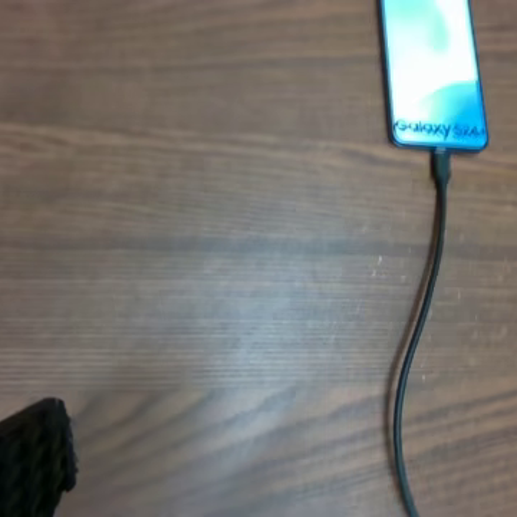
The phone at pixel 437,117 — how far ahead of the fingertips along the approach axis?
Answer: Around 10.9 in.
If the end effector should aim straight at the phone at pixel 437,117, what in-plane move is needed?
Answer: 4.0 in to the right; 0.6 in up.
